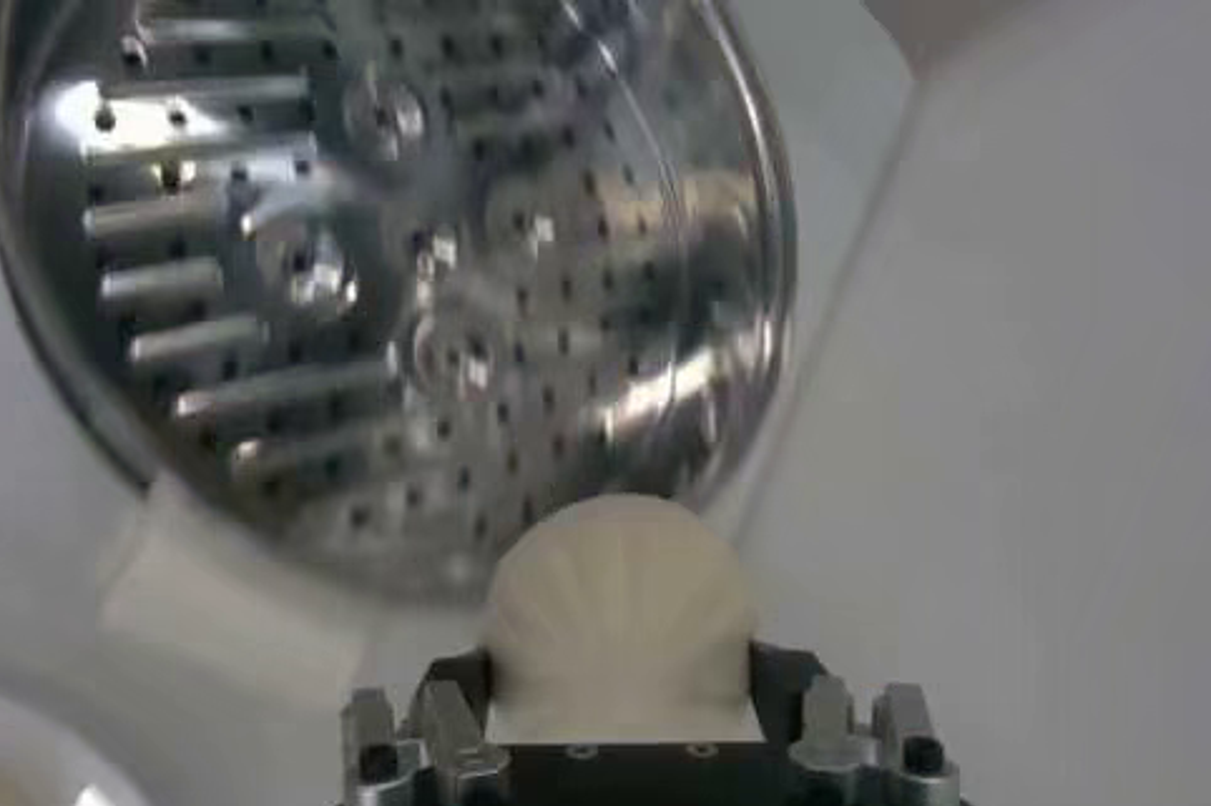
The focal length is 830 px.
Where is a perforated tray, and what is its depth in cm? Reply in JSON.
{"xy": [378, 254], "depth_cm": 34.2}
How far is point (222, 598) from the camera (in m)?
0.26
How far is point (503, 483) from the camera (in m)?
0.37
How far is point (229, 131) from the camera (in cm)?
31.2
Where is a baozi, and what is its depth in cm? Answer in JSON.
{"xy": [619, 601], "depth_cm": 22.5}
